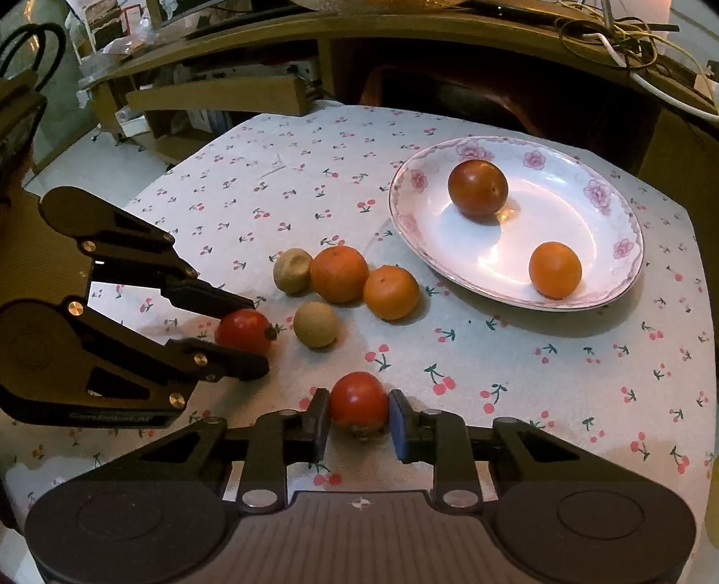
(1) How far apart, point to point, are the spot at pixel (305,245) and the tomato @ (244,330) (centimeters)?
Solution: 9.4 cm
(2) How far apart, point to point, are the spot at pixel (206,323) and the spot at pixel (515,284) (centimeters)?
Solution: 20.0 cm
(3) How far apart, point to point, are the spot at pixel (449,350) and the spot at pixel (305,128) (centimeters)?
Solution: 32.8 cm
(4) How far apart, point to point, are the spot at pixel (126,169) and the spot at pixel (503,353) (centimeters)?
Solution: 143.3 cm
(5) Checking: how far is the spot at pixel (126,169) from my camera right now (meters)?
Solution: 1.060 m
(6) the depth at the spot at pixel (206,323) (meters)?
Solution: 0.213 m
